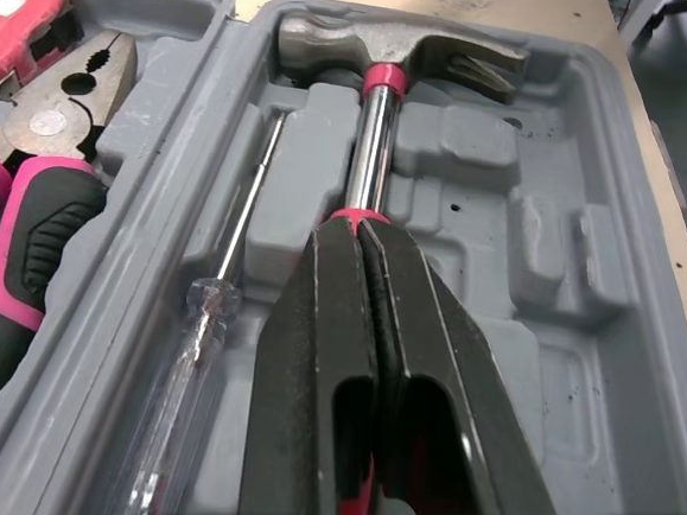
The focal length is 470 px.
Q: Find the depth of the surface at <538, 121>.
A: about 15.9 centimetres
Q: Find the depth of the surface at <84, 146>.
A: about 11.7 centimetres
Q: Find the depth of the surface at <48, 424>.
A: about 7.7 centimetres
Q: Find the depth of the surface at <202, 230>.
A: about 10.7 centimetres
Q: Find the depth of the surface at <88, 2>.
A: about 15.6 centimetres
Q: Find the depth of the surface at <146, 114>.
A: about 12.2 centimetres
